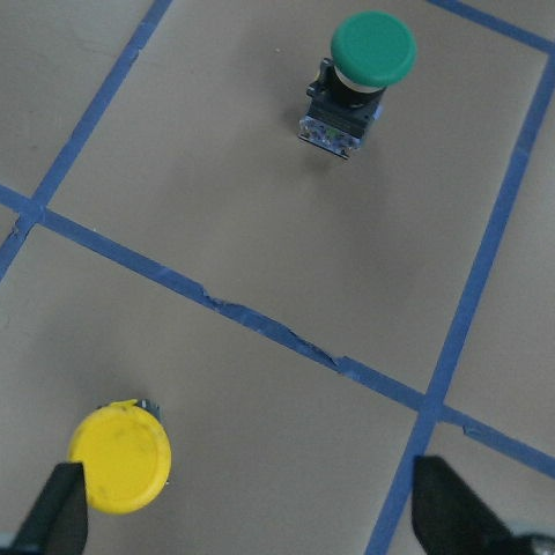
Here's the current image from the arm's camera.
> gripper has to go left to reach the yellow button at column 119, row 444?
yes
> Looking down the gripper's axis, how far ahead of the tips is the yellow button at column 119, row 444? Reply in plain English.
That'd be 0.040 metres.
